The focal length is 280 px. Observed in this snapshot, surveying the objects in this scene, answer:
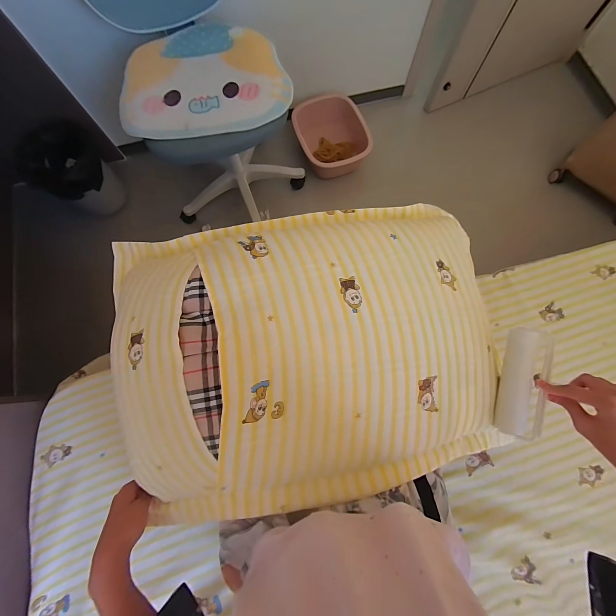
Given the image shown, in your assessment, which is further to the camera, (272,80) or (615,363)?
(272,80)

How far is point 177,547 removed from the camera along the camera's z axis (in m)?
0.472

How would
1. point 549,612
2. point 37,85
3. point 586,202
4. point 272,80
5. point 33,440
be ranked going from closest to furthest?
point 549,612 → point 33,440 → point 272,80 → point 37,85 → point 586,202

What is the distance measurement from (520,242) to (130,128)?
4.889 ft

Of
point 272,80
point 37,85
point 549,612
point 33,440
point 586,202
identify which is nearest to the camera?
point 549,612

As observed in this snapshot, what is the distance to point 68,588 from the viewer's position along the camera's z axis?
45.8 cm

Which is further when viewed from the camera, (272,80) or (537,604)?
(272,80)

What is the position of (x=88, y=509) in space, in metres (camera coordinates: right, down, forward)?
(-0.393, 0.361, 0.492)

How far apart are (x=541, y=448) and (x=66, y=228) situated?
150.7 cm

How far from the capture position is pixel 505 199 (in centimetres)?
115.4

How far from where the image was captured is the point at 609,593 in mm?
290

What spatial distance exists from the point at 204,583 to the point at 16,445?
0.409 meters

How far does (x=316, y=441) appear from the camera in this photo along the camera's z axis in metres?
0.356

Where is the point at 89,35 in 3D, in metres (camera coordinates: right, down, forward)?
(-0.765, -0.955, 0.965)

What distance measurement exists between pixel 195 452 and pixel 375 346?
0.906 feet

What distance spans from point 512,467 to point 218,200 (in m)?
1.221

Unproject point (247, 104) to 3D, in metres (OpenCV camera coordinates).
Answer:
(-0.163, -0.544, 0.737)

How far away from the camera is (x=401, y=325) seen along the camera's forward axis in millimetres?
401

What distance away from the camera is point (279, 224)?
0.468 m

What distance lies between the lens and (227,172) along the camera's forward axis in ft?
3.520

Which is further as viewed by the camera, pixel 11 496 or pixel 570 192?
pixel 570 192

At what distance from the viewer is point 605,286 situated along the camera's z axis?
56.9 centimetres

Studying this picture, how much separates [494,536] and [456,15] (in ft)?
5.004
